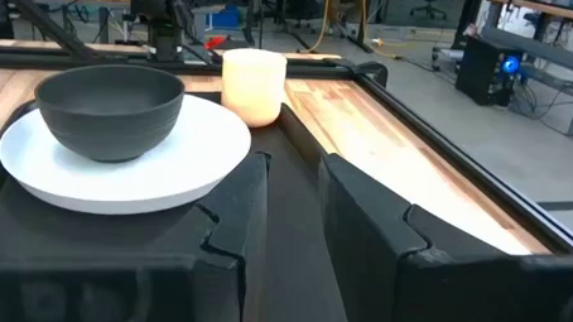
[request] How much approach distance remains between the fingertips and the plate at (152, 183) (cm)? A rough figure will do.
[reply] The forward distance from the fingertips along the approach axis to the plate at (152, 183) is 25 cm.
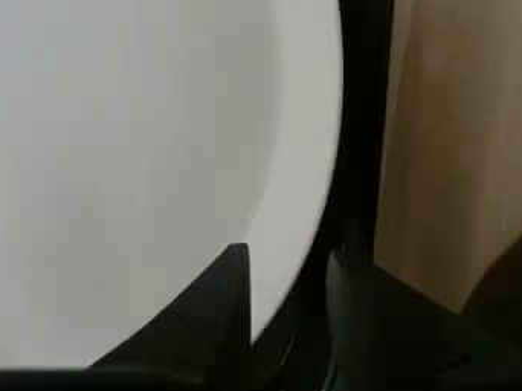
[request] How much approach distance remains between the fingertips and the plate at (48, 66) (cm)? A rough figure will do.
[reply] The forward distance from the fingertips along the approach axis to the plate at (48, 66) is 10 cm.
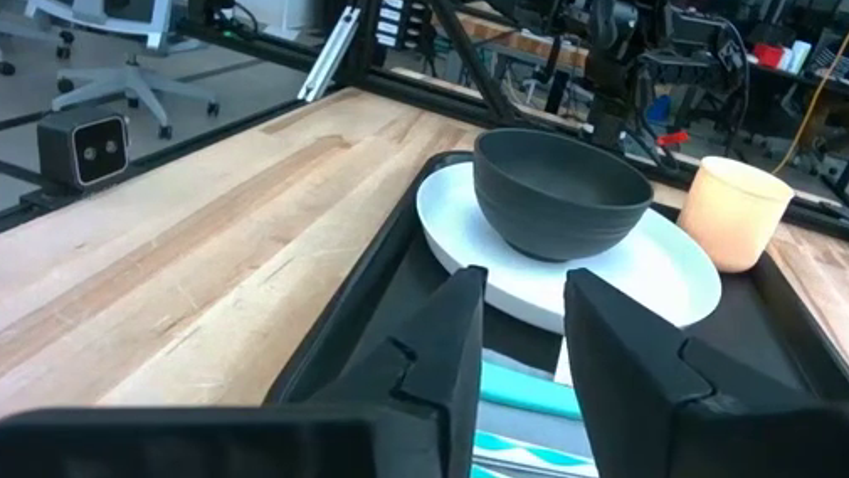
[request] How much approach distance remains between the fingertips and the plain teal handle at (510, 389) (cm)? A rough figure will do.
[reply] The forward distance from the fingertips along the approach axis to the plain teal handle at (510, 389) is 16 cm.
